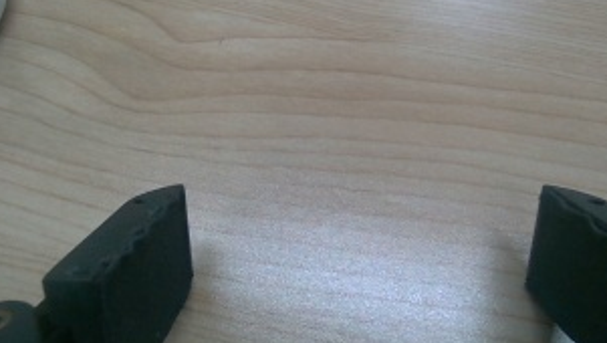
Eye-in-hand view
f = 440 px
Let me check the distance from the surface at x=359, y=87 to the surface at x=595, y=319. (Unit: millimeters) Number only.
86
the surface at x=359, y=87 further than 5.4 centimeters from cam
Yes.
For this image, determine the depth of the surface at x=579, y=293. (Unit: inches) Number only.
2.9
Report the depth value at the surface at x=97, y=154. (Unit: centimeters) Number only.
12.5
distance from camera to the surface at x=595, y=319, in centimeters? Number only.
7.1
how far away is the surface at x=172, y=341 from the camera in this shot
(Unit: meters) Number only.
0.100
